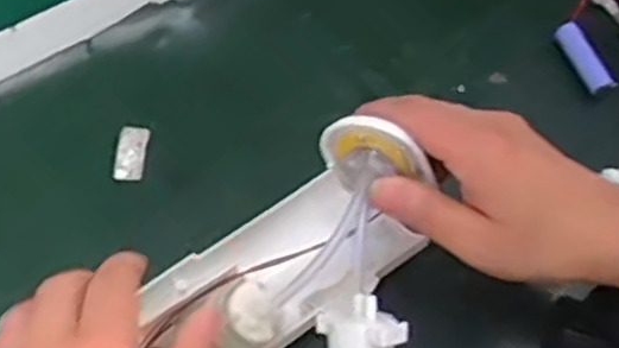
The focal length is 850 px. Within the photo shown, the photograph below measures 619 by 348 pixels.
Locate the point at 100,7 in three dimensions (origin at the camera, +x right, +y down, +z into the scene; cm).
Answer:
(-13.7, -10.9, 56.2)

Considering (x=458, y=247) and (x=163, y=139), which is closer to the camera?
(x=458, y=247)

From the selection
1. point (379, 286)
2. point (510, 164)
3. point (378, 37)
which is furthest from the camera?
point (378, 37)

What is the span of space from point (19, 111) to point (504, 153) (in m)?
0.29

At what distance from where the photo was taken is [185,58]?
51.7 centimetres

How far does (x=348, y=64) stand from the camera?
0.52 meters

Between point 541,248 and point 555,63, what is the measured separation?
0.725 ft

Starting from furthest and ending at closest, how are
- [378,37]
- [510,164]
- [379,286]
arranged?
[378,37] → [379,286] → [510,164]

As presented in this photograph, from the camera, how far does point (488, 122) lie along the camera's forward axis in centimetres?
35.3

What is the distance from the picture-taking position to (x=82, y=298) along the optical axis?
32.0 centimetres

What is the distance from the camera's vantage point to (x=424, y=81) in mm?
521

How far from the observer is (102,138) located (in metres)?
0.50

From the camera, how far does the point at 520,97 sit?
522mm

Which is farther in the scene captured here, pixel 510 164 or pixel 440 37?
pixel 440 37

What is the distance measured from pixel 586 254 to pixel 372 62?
0.21 m

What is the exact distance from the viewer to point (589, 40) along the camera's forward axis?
0.52m

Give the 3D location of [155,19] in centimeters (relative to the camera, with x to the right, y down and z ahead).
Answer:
(-9.6, -9.6, 53.0)

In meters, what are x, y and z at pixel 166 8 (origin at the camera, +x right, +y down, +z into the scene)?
(-0.089, -0.103, 0.533)

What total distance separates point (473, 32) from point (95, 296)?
0.33 metres

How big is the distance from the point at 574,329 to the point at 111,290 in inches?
7.69

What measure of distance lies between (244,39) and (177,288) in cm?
16.9

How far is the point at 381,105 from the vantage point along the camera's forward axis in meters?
0.37
